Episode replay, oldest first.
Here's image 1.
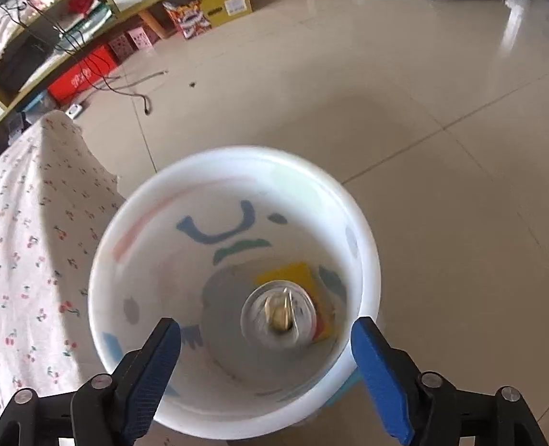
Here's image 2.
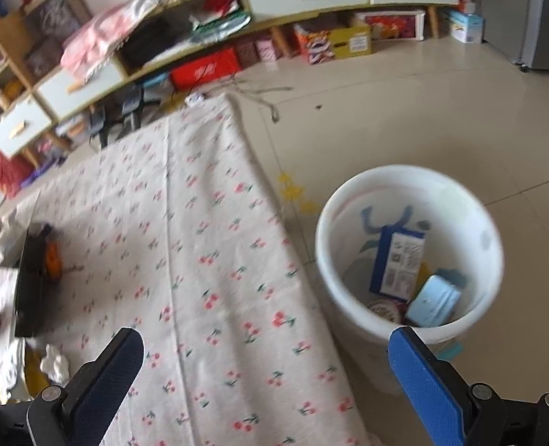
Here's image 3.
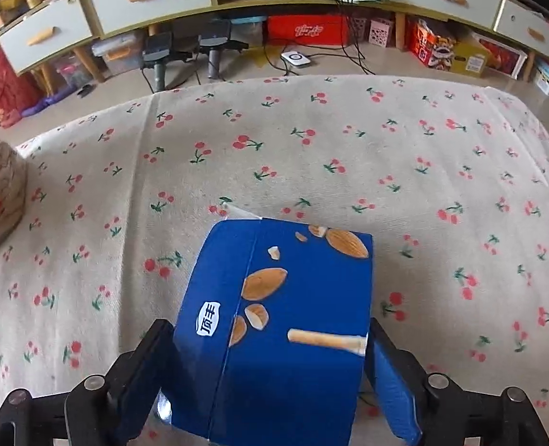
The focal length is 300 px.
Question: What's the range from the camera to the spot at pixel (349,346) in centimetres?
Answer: 8.8

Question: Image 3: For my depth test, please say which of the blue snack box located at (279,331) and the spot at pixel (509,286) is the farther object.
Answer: spot at pixel (509,286)

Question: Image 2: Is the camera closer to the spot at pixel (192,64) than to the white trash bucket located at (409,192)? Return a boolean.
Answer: false

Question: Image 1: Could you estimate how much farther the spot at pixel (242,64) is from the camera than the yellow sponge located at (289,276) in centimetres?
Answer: 42.7

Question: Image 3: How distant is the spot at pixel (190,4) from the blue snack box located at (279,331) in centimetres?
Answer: 94.5

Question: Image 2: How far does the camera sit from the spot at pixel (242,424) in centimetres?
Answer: 18.2

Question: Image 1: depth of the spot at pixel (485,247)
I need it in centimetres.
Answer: 43.5

